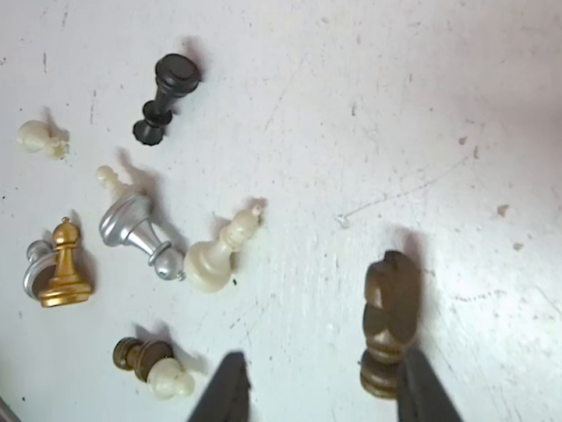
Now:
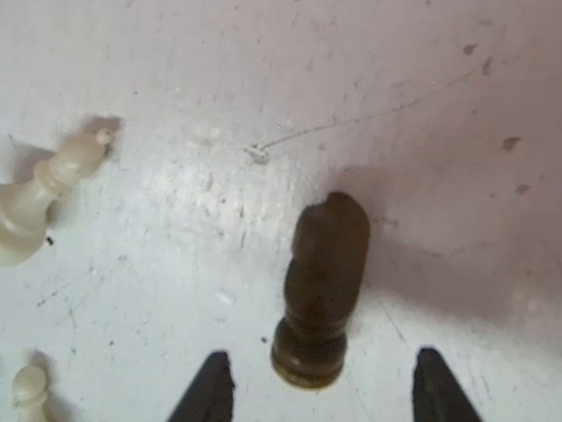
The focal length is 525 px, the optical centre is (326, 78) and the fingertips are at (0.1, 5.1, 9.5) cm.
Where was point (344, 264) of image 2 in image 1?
[403, 305]
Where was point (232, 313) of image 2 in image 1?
[337, 340]
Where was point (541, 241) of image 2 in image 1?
[540, 290]
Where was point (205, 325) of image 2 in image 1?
[322, 348]
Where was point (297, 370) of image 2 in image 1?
[380, 385]
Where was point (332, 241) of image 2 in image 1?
[392, 287]
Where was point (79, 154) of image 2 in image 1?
[243, 222]
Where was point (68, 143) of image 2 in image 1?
[238, 215]
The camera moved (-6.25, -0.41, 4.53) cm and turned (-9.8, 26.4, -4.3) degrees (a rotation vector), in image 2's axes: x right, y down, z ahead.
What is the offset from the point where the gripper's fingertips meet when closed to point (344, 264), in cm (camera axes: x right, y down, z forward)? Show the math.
Match in image 1: (403, 305)
Lens distortion: small
Without the rotation = (403, 305) rotated by (9.8, -26.4, 4.3) degrees = (143, 207)
Shift in x = 143 - 344 = -201 px
Pixels from centre = 143 - 326 = -183 px
Depth = (focal length * move right - pixels from centre * move ahead) / shift = (525 * (-6.25) - (-183) * 4.53) / (-201) = (-3281.25 - (-828.99)) / (-201) = -2452.26 / (-201) = 12.2 cm
Right of the camera: about 0.4 cm
Down from the camera: about 4.0 cm
Offset = (right, down, depth) - fingertips = (0.4, 4.0, 12.2) - (0.1, 5.1, 9.5) = (0.3, -1.1, 2.7) cm
Would closing now pinch that exact spot? no
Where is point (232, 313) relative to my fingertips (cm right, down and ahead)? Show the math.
Match in image 1: (337, 340)
Lens distortion: small
Without the rotation = (337, 340) rotated by (9.8, -26.4, 4.3) degrees = (69, 247)
Shift in x = 69 - 232 = -163 px
Pixels from centre = 69 - 326 = -257 px
Depth = (focal length * move right - pixels from centre * move ahead) / shift = (525 * (-6.25) - (-257) * 4.53) / (-163) = (-3281.25 - (-1164.21)) / (-163) = -2117.04 / (-163) = 13.0 cm
Right of the camera: about -2.3 cm
Down from the camera: about 5.4 cm
Offset = (right, down, depth) - fingertips = (-2.3, 5.4, 13.0) - (0.1, 5.1, 9.5) = (-2.4, 0.3, 3.5) cm
Would closing now pinch that exact spot? no
